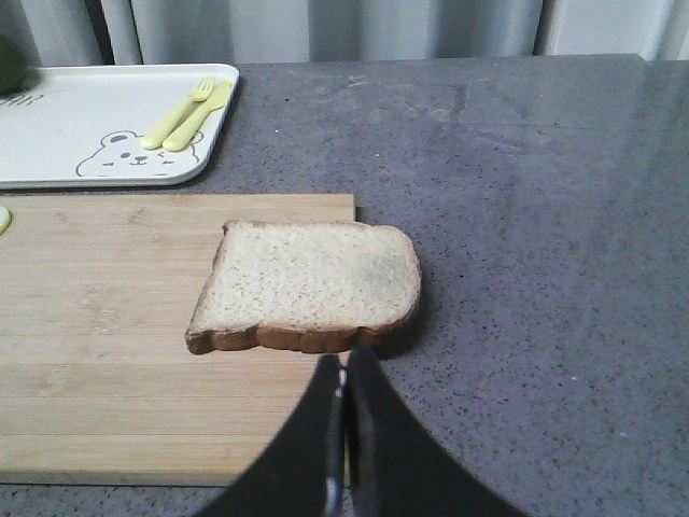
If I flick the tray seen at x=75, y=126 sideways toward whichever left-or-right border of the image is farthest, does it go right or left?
right
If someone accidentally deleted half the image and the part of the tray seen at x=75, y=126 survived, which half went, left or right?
right
